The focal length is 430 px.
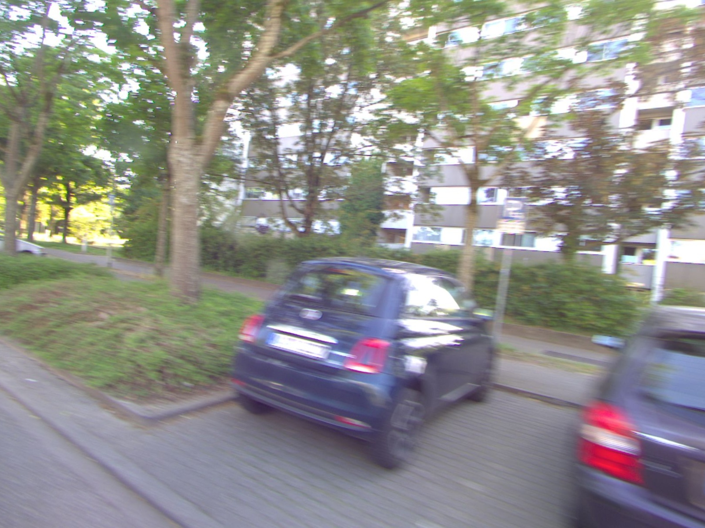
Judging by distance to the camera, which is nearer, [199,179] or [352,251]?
[199,179]

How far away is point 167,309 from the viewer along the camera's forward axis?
223 inches

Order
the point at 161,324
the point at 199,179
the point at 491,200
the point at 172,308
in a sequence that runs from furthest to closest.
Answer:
the point at 491,200, the point at 199,179, the point at 172,308, the point at 161,324

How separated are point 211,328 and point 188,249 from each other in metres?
1.41

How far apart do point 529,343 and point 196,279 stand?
750 centimetres

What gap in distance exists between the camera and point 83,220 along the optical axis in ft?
128

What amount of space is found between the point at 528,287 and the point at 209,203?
15037 millimetres

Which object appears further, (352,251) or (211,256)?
(211,256)

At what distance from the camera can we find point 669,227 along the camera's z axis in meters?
10.9

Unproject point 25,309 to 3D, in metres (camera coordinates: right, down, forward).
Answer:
(-4.49, 0.59, 5.72)

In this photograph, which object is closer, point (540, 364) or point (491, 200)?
point (540, 364)

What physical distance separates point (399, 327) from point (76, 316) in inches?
164

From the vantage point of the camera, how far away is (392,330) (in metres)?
3.24

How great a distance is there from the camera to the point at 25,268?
9363 millimetres

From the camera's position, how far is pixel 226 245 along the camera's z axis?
18616 millimetres

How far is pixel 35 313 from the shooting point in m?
5.34

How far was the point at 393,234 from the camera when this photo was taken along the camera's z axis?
43441mm

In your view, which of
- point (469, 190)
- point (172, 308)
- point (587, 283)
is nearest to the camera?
point (172, 308)

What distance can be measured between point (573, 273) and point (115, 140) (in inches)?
560

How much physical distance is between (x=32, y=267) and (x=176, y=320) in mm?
6517

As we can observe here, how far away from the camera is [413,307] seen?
365 centimetres

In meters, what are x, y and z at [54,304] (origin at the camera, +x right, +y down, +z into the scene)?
(-3.93, 0.51, 5.51)

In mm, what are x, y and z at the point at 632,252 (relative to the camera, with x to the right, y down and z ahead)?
(23512, -898, 38062)
